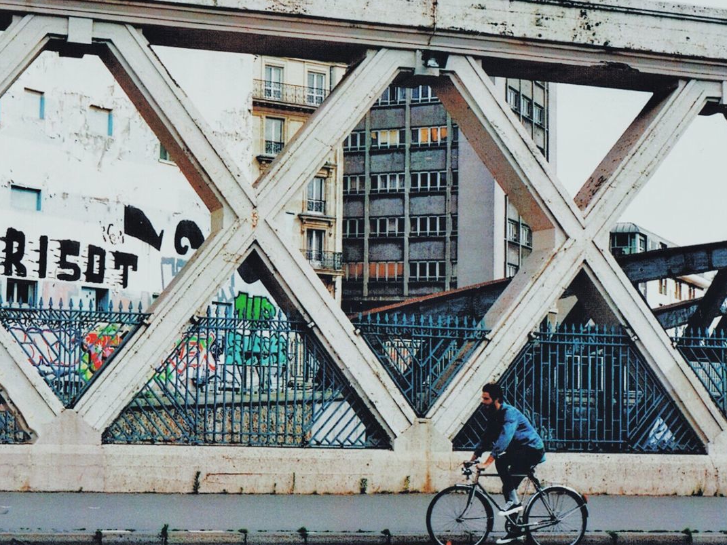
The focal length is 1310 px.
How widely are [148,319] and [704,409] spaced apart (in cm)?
745

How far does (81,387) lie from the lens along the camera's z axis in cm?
1535

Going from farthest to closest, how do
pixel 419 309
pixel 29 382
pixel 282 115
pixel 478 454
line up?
pixel 282 115
pixel 419 309
pixel 29 382
pixel 478 454

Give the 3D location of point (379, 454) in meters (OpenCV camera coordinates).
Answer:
(0.20, 2.23, 16.06)

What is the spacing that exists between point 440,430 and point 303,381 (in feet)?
5.98

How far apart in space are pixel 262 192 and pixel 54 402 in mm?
3557

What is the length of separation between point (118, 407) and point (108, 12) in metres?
4.65

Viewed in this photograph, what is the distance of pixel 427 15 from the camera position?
53.9 ft

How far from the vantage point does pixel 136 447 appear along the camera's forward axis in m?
15.2

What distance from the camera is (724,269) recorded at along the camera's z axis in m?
24.2

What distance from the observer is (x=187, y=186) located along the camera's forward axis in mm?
47728

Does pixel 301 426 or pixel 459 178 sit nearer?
pixel 301 426

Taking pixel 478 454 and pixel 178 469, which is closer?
pixel 478 454

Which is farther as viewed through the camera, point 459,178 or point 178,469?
point 459,178

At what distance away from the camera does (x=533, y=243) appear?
1811 cm

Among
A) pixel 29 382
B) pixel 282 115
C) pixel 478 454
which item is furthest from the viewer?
pixel 282 115

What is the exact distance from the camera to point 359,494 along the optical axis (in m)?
15.9

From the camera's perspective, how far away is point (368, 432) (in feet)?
53.9

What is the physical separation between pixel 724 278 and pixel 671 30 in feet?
26.5

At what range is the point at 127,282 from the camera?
45.0 meters

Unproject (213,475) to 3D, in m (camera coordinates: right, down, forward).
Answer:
(-1.76, 2.38, 15.37)

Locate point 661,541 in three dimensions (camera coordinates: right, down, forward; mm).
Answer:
(2953, 2670, 13007)

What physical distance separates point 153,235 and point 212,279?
3099 cm
